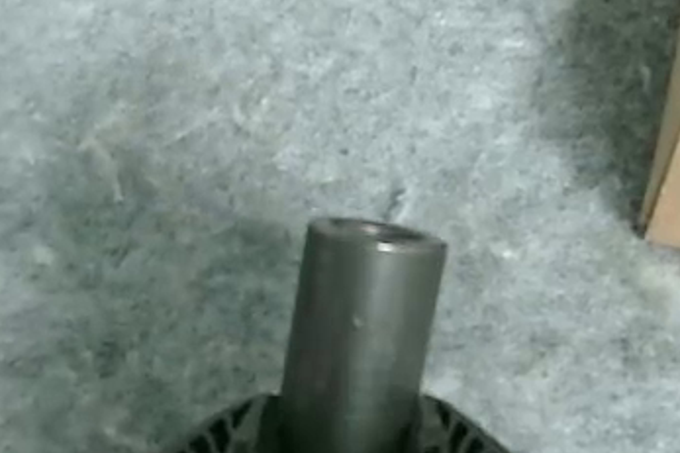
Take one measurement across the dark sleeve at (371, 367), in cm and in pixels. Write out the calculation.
Physical span ≈ 1.9 cm
Edge pixels: (287, 351), (420, 377)
Apparent span = sqrt((420 - 287)^2 + (377 - 351)^2) = 136 px
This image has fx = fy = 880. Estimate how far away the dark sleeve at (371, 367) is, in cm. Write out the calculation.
Depth = focal length * physical span / apparent span = 880 * 1.9 / 136 = 12.3 cm
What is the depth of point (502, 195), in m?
0.184
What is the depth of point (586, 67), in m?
0.194
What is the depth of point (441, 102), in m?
0.195
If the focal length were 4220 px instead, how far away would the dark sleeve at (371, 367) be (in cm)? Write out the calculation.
Depth = focal length * physical span / apparent span = 4220 * 1.9 / 136 = 59.0 cm
